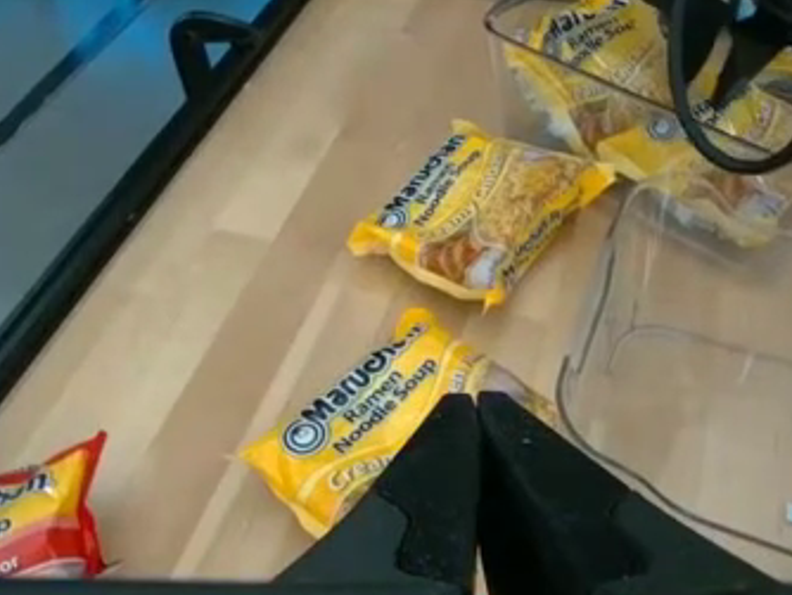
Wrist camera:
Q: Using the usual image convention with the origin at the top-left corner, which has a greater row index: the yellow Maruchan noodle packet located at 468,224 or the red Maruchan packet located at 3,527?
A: the red Maruchan packet
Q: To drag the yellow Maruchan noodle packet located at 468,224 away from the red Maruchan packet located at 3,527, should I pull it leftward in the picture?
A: no
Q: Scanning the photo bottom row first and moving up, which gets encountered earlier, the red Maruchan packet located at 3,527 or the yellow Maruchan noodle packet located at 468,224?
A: the red Maruchan packet
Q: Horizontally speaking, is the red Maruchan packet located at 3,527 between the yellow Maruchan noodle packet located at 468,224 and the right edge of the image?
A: no
